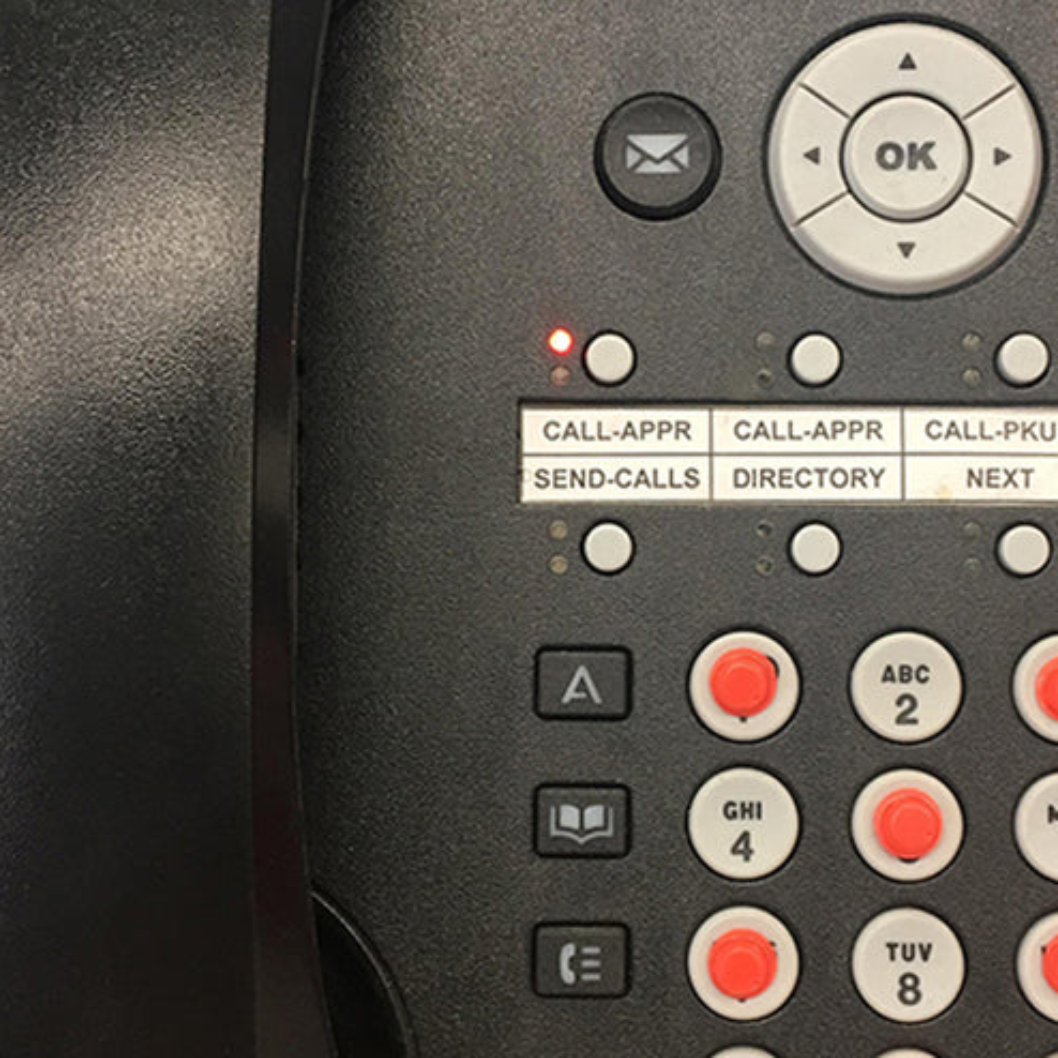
(1) Planning a pinch grasp on the navigation pad: how wide is it? (in millimeters) A rough figure will do.
Solution: 32
(2) Find the distance between the phone keypad at column 915, row 962 and the black plastic phone body at column 714, row 330. (in millimeters) A rough figure will do.
Solution: 76
